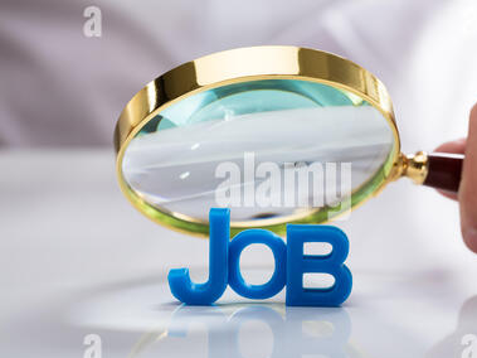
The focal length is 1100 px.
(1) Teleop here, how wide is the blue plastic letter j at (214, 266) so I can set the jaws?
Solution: 1.5 cm
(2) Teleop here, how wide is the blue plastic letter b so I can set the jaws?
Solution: 1.5 cm
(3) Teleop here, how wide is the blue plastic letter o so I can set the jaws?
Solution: 1.6 cm
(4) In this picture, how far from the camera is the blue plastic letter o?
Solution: 30.3 cm
